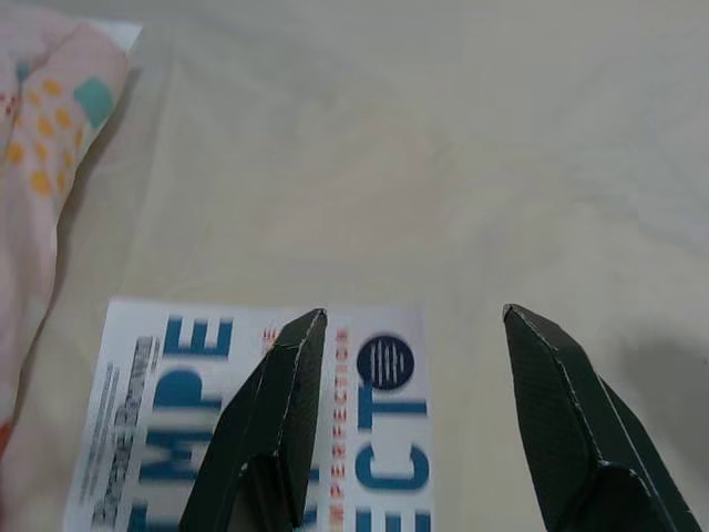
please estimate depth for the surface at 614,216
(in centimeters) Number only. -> 34
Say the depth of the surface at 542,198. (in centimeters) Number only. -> 35
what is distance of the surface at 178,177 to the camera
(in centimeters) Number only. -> 39
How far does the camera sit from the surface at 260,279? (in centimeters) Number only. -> 33
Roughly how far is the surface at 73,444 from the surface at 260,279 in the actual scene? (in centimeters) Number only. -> 15
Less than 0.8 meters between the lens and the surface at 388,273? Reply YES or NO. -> YES
